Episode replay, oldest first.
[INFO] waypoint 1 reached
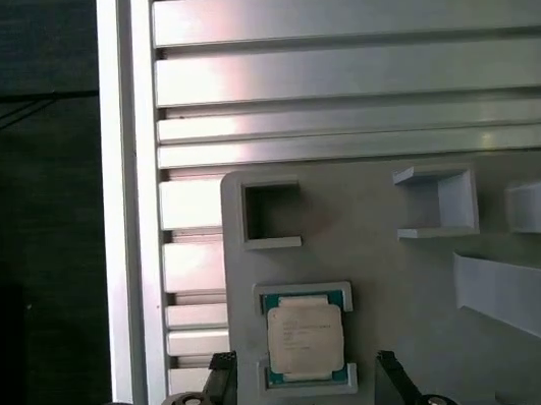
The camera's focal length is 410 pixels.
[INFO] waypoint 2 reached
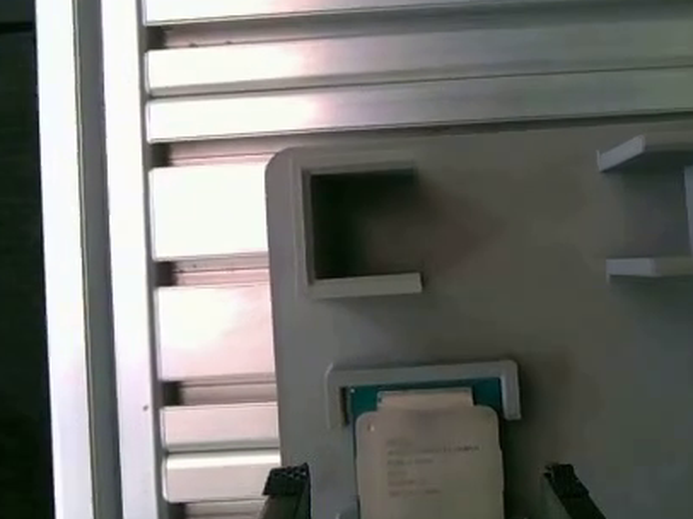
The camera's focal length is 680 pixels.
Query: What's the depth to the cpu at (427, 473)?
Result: It's roughly 20.2 centimeters from the lens.
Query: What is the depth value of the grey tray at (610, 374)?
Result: Approximately 21.3 centimeters.
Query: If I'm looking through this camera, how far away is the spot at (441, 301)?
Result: 21.7 centimeters from the camera.
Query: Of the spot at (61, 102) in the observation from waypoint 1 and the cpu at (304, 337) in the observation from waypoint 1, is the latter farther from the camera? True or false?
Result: False.
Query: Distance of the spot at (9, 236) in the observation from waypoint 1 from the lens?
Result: About 113.4 centimeters.
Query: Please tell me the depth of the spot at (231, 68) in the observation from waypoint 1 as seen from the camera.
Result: Maybe 26.4 centimeters.
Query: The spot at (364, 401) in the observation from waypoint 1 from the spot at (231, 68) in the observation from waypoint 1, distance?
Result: Approximately 22.5 centimeters.
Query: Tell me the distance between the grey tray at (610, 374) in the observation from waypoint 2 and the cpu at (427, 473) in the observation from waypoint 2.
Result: About 6.6 centimeters.
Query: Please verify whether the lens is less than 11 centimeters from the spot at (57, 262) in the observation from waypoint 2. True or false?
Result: False.
